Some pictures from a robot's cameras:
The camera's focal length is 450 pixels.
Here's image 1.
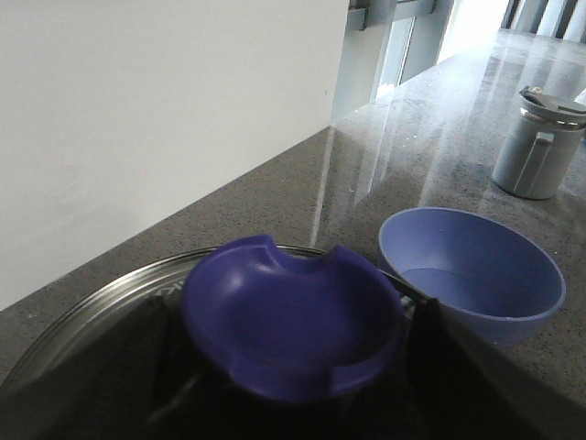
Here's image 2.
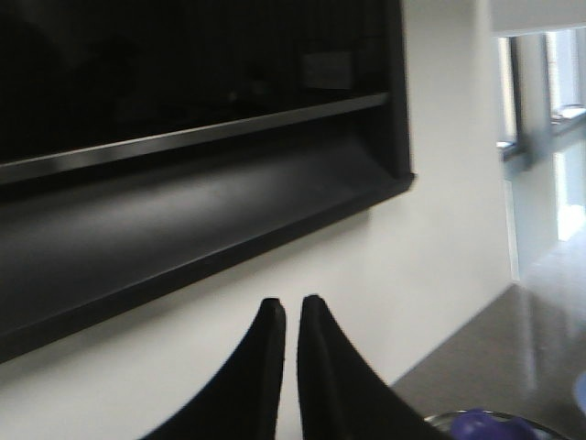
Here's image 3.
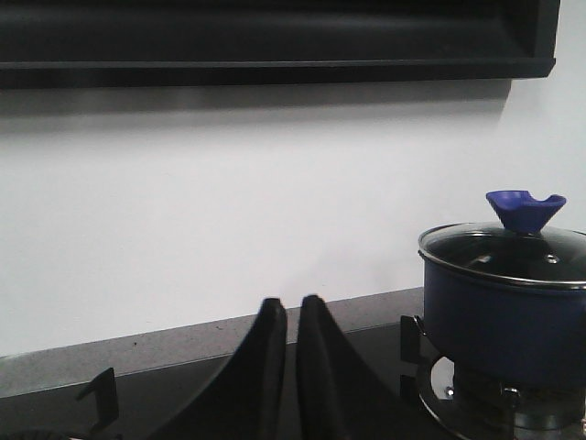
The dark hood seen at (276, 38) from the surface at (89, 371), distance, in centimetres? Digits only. 41.7
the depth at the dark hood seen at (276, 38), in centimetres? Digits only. 50.7
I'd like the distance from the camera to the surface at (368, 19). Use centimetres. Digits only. 54.5
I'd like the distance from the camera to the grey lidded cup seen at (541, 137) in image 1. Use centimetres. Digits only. 57.2
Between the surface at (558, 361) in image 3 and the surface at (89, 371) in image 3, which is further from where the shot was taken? surface at (89, 371) in image 3
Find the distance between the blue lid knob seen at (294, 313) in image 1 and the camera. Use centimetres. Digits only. 13.2
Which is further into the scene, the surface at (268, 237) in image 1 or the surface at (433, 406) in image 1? surface at (268, 237) in image 1
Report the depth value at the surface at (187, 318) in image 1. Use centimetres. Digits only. 11.5
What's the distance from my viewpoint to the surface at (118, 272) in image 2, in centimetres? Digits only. 34.8
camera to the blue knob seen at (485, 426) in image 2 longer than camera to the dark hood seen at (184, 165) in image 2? No
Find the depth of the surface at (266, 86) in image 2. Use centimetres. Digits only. 44.7
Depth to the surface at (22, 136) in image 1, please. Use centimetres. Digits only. 31.3
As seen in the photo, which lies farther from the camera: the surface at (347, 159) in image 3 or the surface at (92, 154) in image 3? surface at (347, 159) in image 3
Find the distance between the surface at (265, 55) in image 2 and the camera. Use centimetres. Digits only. 44.6
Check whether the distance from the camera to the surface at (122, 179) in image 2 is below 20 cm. No
